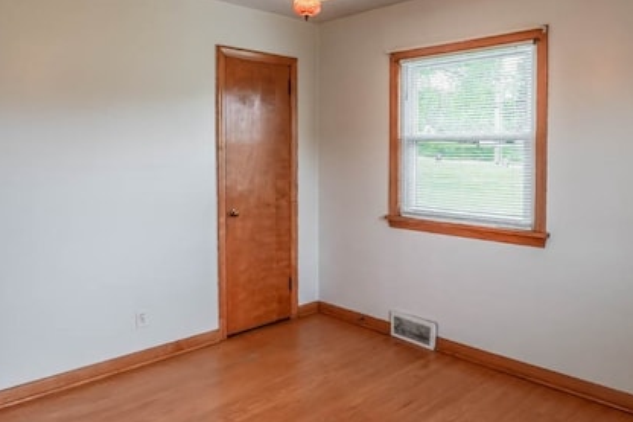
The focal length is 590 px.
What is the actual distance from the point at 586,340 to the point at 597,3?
184 centimetres

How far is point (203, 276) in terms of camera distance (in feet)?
13.8

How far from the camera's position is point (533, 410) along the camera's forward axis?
311 centimetres

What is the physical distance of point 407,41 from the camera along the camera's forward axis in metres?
4.16

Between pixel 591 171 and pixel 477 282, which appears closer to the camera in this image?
pixel 591 171

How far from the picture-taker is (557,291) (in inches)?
134

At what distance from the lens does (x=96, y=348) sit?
3.64 meters

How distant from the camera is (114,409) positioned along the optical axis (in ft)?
10.5

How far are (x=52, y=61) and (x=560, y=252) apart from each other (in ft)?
10.0

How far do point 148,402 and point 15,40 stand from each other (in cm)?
207

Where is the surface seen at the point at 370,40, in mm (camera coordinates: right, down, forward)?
(401, -1246, 4431)

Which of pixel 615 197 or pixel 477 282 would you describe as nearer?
pixel 615 197

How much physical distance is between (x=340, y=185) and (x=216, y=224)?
108cm

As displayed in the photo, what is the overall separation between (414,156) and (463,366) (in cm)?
149

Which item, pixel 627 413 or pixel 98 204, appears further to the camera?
pixel 98 204

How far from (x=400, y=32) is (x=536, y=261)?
1845 mm

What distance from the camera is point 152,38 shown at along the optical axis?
384cm

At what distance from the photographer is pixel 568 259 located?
3346mm

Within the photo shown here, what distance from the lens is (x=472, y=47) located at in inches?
148

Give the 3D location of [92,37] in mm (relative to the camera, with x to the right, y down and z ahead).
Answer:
(-1297, -999, 3552)

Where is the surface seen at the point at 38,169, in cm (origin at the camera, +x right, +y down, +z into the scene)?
(-153, -22, 335)
